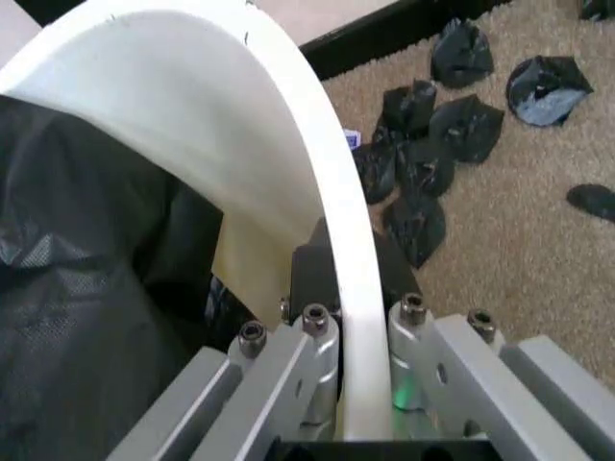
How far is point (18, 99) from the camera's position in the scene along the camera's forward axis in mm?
161

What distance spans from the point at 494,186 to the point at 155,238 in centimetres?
32.3

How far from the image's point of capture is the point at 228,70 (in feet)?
0.47

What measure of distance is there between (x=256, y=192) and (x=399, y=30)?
11.84 inches

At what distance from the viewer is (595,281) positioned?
27.1 centimetres

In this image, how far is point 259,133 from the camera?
16.3 cm

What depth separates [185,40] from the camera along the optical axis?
0.14 metres

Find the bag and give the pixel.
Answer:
(97, 289)

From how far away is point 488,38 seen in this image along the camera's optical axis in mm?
367

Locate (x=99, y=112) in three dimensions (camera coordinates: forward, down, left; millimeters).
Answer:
(178, -52, 118)

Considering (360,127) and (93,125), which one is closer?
(93,125)

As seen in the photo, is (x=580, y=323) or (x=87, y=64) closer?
(x=87, y=64)

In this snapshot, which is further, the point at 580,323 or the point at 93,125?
the point at 580,323

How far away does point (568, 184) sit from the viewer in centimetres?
29.8

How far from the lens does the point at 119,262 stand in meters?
0.17

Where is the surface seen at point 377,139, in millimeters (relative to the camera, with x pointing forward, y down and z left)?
(386, -86, -91)

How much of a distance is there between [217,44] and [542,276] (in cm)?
31.6

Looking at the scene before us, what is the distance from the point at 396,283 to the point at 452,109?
1.054 ft
